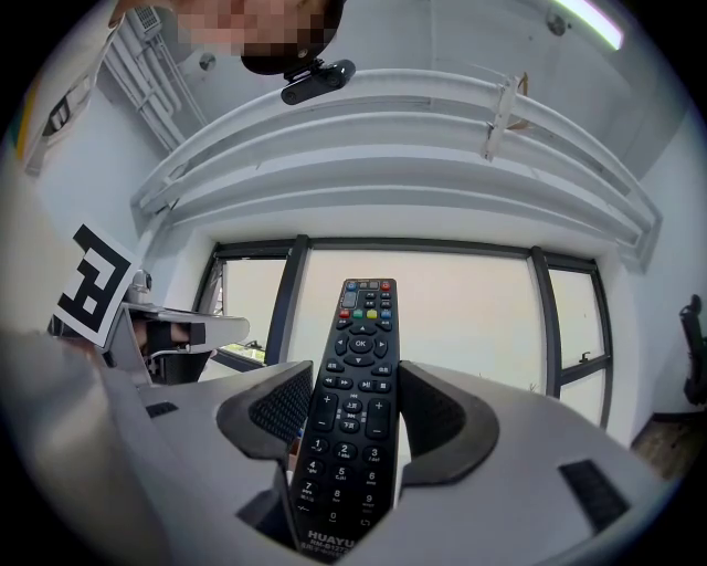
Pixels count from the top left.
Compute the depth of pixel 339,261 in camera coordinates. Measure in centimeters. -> It's about 107.9 centimeters away.
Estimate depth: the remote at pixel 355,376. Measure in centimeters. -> It's roughly 10.0 centimeters from the lens.
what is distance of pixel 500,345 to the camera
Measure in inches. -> It's about 28.9 inches away.
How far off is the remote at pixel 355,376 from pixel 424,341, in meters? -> Best guess: 0.848 meters.
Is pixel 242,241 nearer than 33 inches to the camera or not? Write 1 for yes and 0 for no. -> 0
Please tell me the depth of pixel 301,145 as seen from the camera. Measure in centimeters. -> About 66.3 centimeters.
